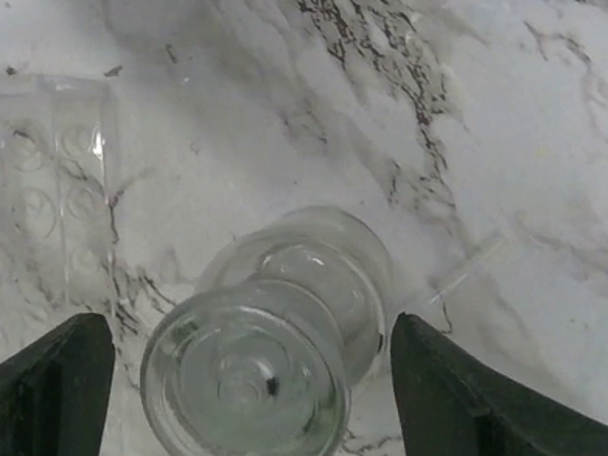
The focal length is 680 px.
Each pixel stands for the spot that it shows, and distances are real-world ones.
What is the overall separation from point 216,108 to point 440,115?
65mm

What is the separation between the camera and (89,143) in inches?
8.30

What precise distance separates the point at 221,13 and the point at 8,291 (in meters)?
0.117

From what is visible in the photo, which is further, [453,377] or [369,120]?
[369,120]

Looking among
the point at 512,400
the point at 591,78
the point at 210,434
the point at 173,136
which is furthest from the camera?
the point at 173,136

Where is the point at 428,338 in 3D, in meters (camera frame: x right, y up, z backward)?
(0.023, -0.020, -0.126)

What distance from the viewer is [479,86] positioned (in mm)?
188

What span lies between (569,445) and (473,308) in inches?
4.78

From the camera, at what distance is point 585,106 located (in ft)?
0.602

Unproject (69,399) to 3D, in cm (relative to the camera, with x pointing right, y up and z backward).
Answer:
(-4.1, -3.0, -11.6)

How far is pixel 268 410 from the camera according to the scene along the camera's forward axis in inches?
4.70

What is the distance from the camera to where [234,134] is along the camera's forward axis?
0.202m

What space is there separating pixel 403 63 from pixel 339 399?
0.346 feet

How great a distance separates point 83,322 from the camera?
134 millimetres

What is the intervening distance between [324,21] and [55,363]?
0.125m

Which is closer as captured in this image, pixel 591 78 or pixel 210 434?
pixel 210 434

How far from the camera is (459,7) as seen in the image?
186mm

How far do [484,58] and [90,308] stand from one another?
5.65 inches

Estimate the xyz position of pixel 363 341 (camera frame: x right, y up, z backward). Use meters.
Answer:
(0.016, -0.032, -0.192)

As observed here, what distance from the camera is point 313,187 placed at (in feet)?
0.657

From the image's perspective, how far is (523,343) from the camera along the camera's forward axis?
0.196m

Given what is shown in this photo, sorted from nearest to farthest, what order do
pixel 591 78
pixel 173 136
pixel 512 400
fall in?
1. pixel 512 400
2. pixel 591 78
3. pixel 173 136
